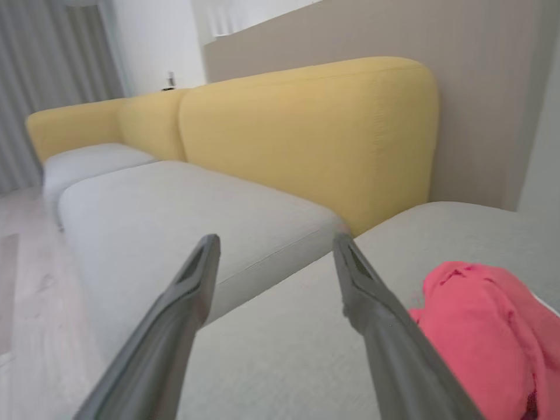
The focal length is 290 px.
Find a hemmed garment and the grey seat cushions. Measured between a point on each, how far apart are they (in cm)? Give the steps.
Hemmed garment: pixel (497, 338), depth ≈ 20.1 cm
Grey seat cushions: pixel (182, 204), depth ≈ 79.3 cm
Offset across the image ≈ 44.3 cm
Depth offset = 79.3 - 20.1 = 59.2 cm
Total distance = sqrt(offset across the image^2 + depth offset^2) = sqrt(44.3^2 + 59.2^2) = 73.9 cm
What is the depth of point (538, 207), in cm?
90.0
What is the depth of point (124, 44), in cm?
249.5
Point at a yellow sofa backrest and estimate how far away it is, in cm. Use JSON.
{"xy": [311, 134], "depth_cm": 76.4}
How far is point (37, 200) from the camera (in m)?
2.242
